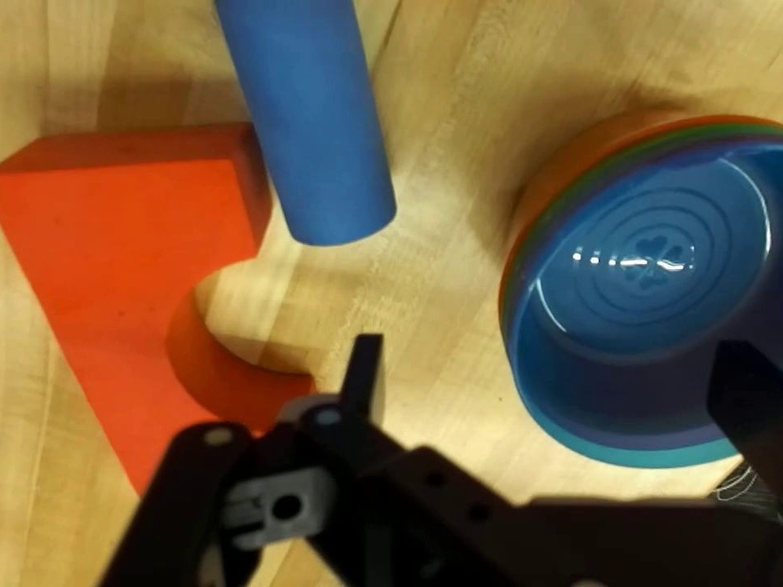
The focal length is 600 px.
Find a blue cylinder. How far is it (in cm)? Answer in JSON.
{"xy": [294, 37], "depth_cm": 16.2}
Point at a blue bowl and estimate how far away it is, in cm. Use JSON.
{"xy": [739, 243], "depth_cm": 22.0}
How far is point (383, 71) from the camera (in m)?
0.204
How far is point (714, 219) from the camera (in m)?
0.214
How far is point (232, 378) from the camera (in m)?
0.256
